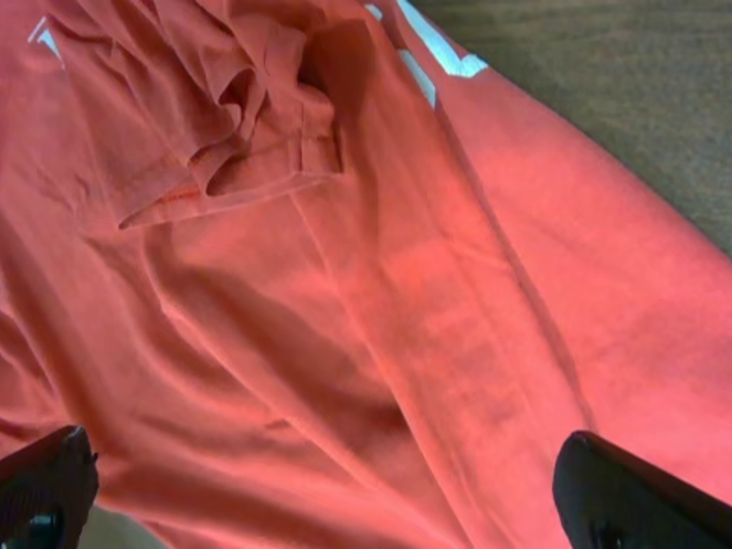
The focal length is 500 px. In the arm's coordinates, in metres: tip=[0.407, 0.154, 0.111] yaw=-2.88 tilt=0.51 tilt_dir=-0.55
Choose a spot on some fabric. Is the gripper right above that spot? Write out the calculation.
Fabric: at (253, 246)
Going straight down, the gripper lands at: (429, 340)
Gap right in the image: about -0.081 m
Gap up in the image: about 0.038 m
Image right, in the arm's axes = (cos(yaw), sin(yaw)) = (cos(-2.88), sin(-2.88)) = (-0.966, -0.259)
Image up, in the arm's axes = (-sin(yaw), cos(yaw)) = (0.259, -0.966)
Move = gap right * image right + gap up * image up = -0.081 * (-0.966, -0.259) + 0.038 * (0.259, -0.966) = (0.088, -0.016) m
Goal = tip + move = (0.407, 0.154) + (0.088, -0.016) = (0.495, 0.138) m
Distance to move = sqrt(0.088^2 + (-0.016)^2) = 0.089 m
Lined up (within 0.02 m)? 0.089 >= 0.02, so no
